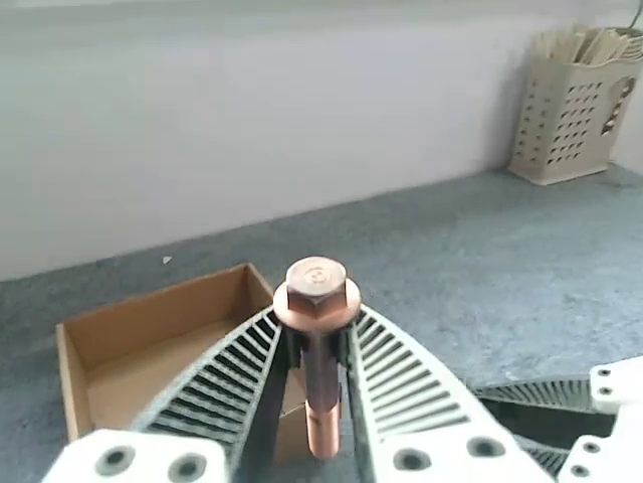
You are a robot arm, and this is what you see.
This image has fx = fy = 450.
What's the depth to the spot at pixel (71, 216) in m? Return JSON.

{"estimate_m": 0.447}

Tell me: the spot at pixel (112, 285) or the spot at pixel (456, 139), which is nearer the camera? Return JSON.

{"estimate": "spot at pixel (112, 285)"}

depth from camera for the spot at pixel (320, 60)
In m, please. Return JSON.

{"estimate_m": 0.471}

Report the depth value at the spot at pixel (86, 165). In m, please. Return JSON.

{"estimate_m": 0.428}

